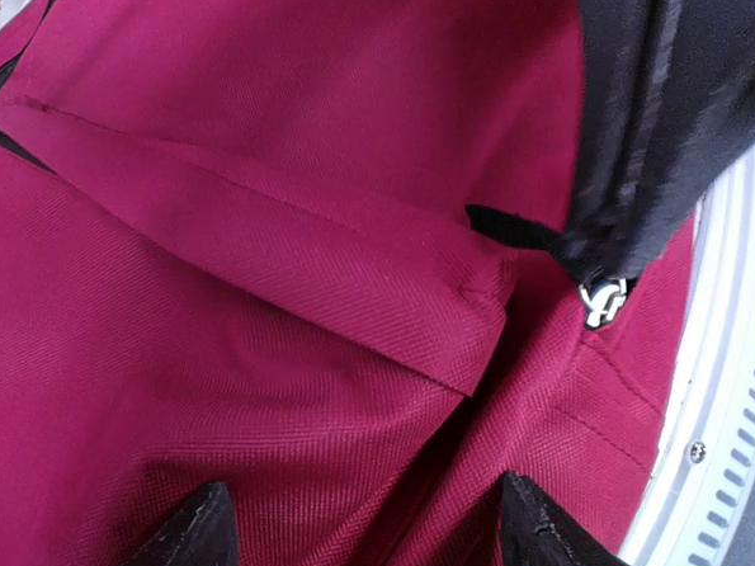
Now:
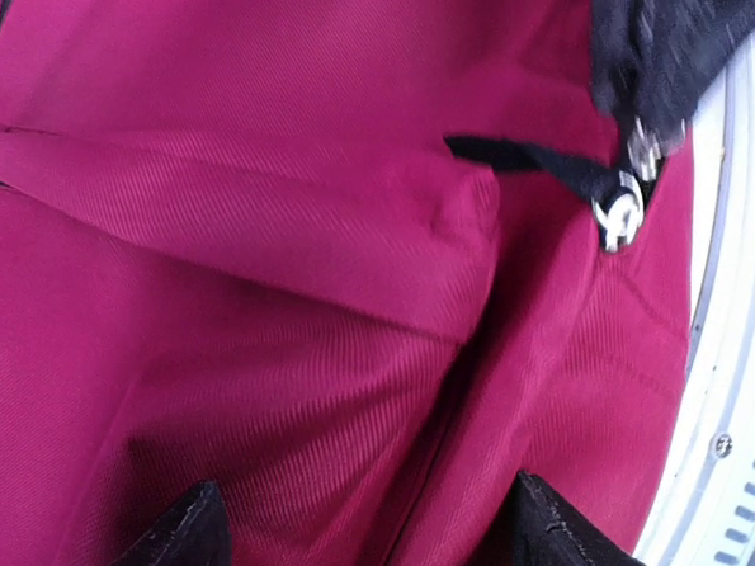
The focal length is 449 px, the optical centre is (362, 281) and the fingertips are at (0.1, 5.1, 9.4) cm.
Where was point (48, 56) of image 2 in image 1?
[90, 40]
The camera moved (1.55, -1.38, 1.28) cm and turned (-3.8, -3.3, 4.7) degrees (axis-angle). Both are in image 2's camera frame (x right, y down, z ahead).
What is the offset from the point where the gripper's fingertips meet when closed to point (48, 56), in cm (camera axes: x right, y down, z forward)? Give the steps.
In image 1: (90, 40)
Lens distortion: too large to triangulate
Depth by eye ≈ 13.8 cm
Right of the camera ≈ -13.1 cm
Down from the camera ≈ -9.4 cm
Offset = (right, down, depth) - fingertips = (-13.1, -9.4, 13.8) - (0.1, 5.1, 9.4) = (-13.2, -14.5, 4.4) cm
If I closed now, would that point be between the fingertips? no
